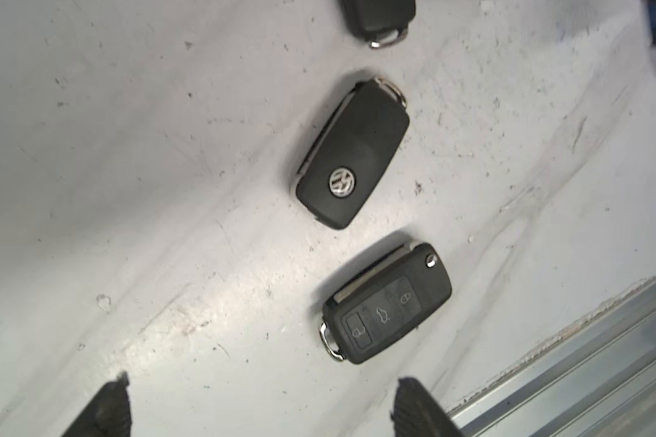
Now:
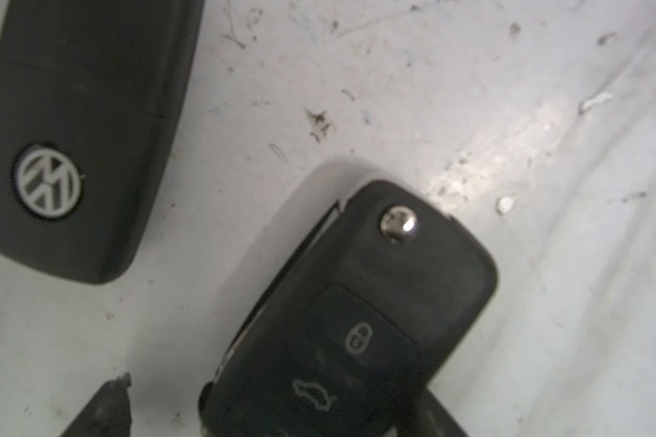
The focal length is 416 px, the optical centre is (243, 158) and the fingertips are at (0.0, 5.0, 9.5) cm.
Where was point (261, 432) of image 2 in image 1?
[354, 326]
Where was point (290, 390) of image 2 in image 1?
[373, 312]
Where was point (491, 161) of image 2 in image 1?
[470, 220]
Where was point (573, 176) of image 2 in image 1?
[493, 234]
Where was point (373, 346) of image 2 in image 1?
[410, 301]
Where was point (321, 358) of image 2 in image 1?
[390, 301]
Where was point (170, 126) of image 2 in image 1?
[382, 172]
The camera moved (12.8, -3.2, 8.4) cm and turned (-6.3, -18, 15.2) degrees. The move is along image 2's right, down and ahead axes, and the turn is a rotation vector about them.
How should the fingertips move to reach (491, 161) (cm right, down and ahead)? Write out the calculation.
In image 1: (470, 220)
Lens distortion: small
With the camera's turn undone = (470, 220) rotated by (6.3, 18, -15.2) degrees = (686, 86)
Parallax in x = 686 - 491 = 195 px
Pixels from centre = 686 - 243 = 443 px
Depth = (focal length × move right - pixels from centre × move ahead) / parallax = (416 × 12.8 - 443 × 8.4) / 195 = (5324.8 - 3721.2) / 195 = 1603.6 / 195 = 8.2 cm
Right of the camera = (x - centre x) × depth / focal length = (491 - 243) × 8.2 / 416 = 4.9 cm
Down from the camera = (y - centre y) × depth / focal length = (161 - 158) × 8.2 / 416 = 0.1 cm
Offset = (right, down, depth) - fingertips = (4.9, 0.1, 8.2) - (0.0, 5.0, 9.5) = (4.9, -4.9, -1.3) cm
Between the fingers? no
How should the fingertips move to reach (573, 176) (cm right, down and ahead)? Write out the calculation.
In image 1: (493, 234)
Lens distortion: small
With the camera's turn undone = (493, 234) rotated by (6.3, 18, -15.2) degrees = (727, 94)
Parallax in x = 727 - 573 = 154 px
Pixels from centre = 727 - 243 = 484 px
Depth = (focal length × move right - pixels from centre × move ahead) / parallax = (416 × 12.8 - 484 × 8.4) / 154 = (5324.8 - 4065.6) / 154 = 1259.2 / 154 = 8.2 cm
Right of the camera = (x - centre x) × depth / focal length = (573 - 243) × 8.2 / 416 = 6.5 cm
Down from the camera = (y - centre y) × depth / focal length = (176 - 158) × 8.2 / 416 = 0.4 cm
Offset = (right, down, depth) - fingertips = (6.5, 0.4, 8.2) - (0.0, 5.0, 9.5) = (6.5, -4.6, -1.3) cm
Between the fingers? no
